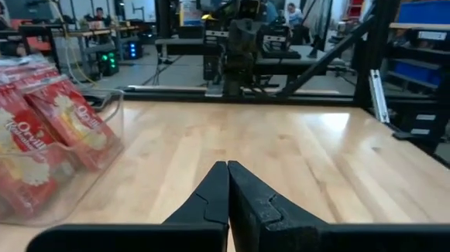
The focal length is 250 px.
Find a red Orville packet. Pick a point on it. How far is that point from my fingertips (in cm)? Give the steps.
Where the fingertips would meet: at (227, 173), depth ≈ 11.0 cm
Red Orville packet: at (55, 99), depth ≈ 40.0 cm
Forward = object depth − fingertip depth = 40.0 − 11.0 = 29.0 cm
Right of the fingertips ≈ -24.9 cm
Down from the fingertips ≈ -6.9 cm
Straight-line distance = √(forward² + right² + down²) = √(29.0² + (-24.9)² + (-6.9)²) = 38.8 cm
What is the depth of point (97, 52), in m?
4.853
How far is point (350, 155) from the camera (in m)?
0.455
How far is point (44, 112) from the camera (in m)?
0.375
